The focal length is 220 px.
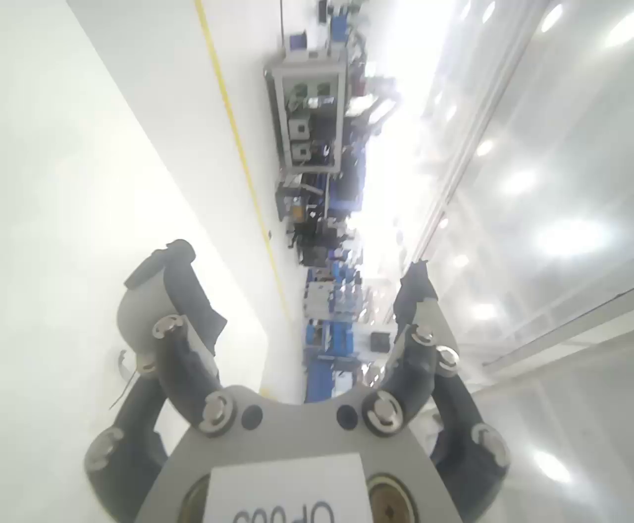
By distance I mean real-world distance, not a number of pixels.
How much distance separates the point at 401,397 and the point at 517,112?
5462 millimetres

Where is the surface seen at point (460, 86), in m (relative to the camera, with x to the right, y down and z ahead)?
(2.940, -3.271, 4.176)

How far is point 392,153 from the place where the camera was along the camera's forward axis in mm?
4395

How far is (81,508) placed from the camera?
0.798ft

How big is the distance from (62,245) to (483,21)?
5918mm

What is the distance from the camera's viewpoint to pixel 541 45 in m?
3.263

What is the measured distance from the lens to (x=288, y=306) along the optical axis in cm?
398.1

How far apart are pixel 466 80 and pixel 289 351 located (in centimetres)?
611.4

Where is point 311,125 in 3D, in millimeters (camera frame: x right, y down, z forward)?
(81, -1730, 2832)

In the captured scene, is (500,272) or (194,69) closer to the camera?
(194,69)

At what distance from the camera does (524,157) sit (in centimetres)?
344.9

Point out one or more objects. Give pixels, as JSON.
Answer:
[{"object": "zip tie", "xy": [122, 364]}]

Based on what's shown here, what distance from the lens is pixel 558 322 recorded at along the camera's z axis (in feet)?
9.822

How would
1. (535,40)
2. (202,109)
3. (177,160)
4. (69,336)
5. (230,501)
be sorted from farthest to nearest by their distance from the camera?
(535,40)
(202,109)
(177,160)
(69,336)
(230,501)

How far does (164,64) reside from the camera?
3.640 feet

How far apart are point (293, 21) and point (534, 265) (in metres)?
4.825

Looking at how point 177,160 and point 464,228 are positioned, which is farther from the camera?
point 464,228

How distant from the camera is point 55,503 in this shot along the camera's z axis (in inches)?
8.65
